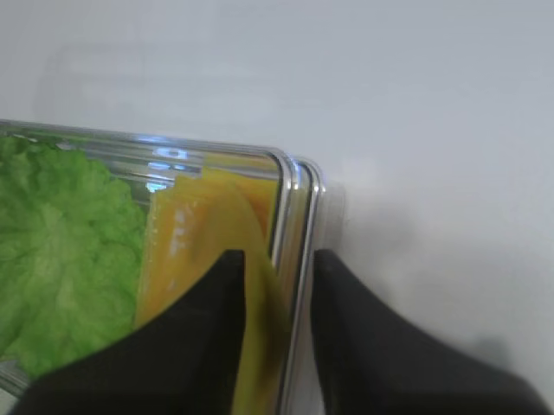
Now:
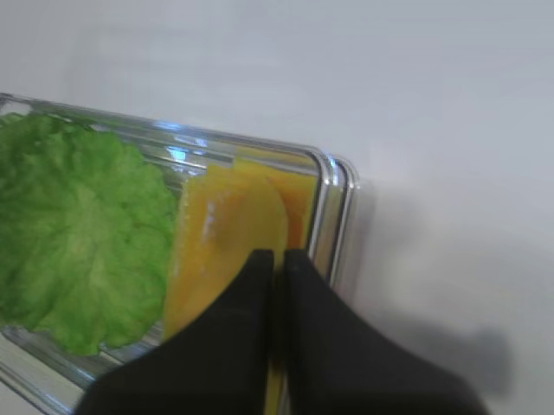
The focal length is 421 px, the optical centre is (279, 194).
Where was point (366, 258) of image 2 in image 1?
hidden
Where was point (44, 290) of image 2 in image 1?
[10, 316]
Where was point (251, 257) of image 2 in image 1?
on the gripper
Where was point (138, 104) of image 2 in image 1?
[107, 122]
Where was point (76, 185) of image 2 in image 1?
[42, 205]
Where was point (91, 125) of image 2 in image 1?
[57, 144]
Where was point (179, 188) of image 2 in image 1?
[148, 203]
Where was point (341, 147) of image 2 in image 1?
[308, 154]
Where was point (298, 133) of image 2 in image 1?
[265, 143]
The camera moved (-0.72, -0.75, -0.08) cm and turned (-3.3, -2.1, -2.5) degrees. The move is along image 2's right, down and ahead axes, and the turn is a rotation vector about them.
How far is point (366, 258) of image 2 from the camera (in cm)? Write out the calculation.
Match in image 1: hidden, so can't triangulate
Estimated depth ≈ 19.4 cm
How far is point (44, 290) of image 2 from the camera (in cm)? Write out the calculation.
Match in image 1: (10, 316)
Lens distortion: small
Without the rotation = (10, 316) rotated by (3.3, 2.1, 2.5) degrees = (30, 277)
Disparity in x = 30 − 44 = -14 px
Pixels from centre = 30 − 279 = -249 px
Depth = (focal length × move right − pixels from centre × move ahead) / disparity = (421 × (-0.72) − (-249) × (-0.08)) / (-14) = (-303.12 − 19.92) / (-14) = -323.04 / (-14) = 23.1 cm
